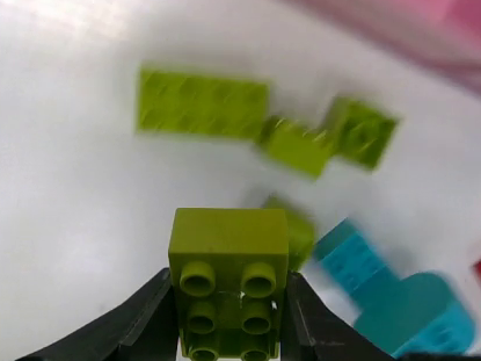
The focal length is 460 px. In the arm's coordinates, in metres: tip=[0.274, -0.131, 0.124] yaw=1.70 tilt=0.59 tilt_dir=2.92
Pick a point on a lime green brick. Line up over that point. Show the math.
Lime green brick: at (228, 296)
Going straight down, the gripper lands at: (223, 281)
Offset right in the picture ≈ -0.001 m
Offset up in the picture ≈ 0.002 m
Picture right, in the arm's axes = (cos(yaw), sin(yaw)) = (cos(1.70), sin(1.70)) = (-0.129, 0.992)
Picture up, in the arm's axes = (-sin(yaw), cos(yaw)) = (-0.992, -0.129)
Move = offset right × picture right + offset up × picture up = -0.001 × (-0.129, 0.992) + 0.002 × (-0.992, -0.129) = (-0.002, -0.001) m
New position = tip + move = (0.274, -0.131) + (-0.002, -0.001) = (0.272, -0.132) m
Distance to move = √((-0.002)² + (-0.001)²) = 0.002 m
Lined up already (within 0.02 m)? 0.002 < 0.02, so yes
